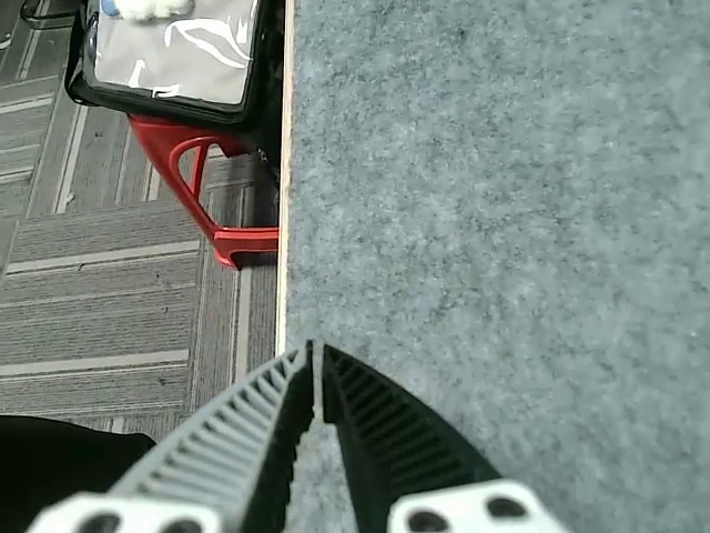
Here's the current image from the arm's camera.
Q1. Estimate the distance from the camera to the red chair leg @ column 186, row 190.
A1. About 112.5 cm

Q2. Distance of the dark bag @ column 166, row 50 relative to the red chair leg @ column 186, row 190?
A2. About 44.0 cm

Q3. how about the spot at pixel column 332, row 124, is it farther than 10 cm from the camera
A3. Yep

